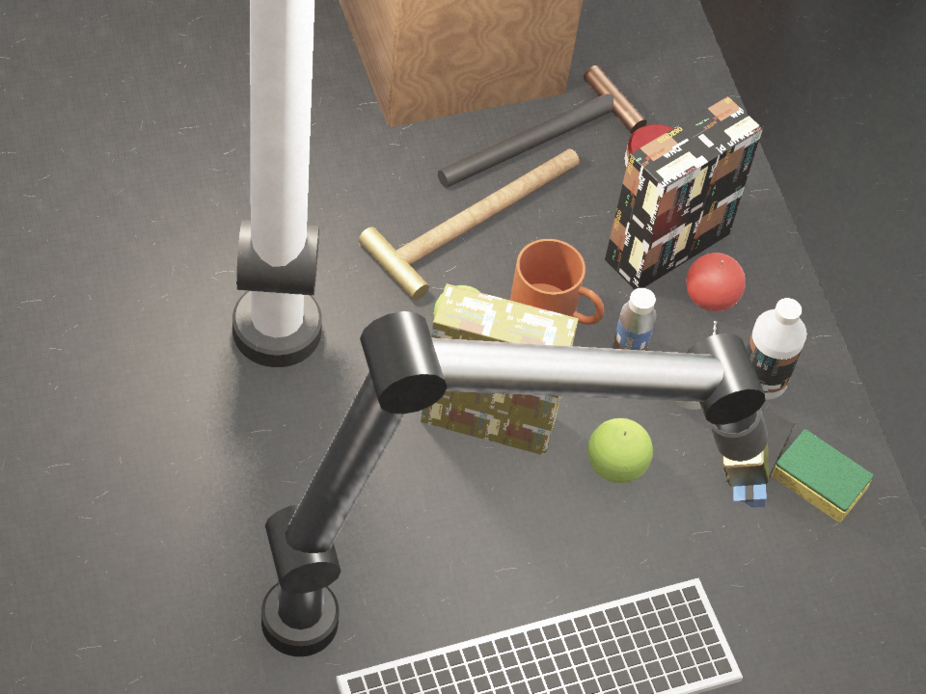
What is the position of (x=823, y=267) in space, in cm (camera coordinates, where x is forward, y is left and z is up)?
(381.0, -67.0, 14.8)

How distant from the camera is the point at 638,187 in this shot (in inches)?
96.92

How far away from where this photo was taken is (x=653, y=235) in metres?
2.495

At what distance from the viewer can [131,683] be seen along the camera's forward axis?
223.2cm

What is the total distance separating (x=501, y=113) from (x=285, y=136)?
64.1 cm

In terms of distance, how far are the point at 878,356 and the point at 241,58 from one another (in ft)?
4.833

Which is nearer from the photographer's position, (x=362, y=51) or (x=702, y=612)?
(x=702, y=612)

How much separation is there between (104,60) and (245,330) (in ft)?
1.640

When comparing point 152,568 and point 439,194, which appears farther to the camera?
point 439,194

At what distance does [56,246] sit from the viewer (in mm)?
2554

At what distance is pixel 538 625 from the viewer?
2298 millimetres

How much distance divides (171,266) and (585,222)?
534mm

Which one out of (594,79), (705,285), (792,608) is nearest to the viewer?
(792,608)

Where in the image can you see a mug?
(553, 280)

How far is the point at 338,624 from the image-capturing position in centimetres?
228.0

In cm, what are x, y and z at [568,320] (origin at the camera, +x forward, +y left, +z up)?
(229.6, -11.8, 3.0)

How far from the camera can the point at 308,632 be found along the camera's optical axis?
7.368 ft

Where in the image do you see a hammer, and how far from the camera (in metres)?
[551,128], 2.699 metres

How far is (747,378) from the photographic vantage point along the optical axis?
209.6 centimetres
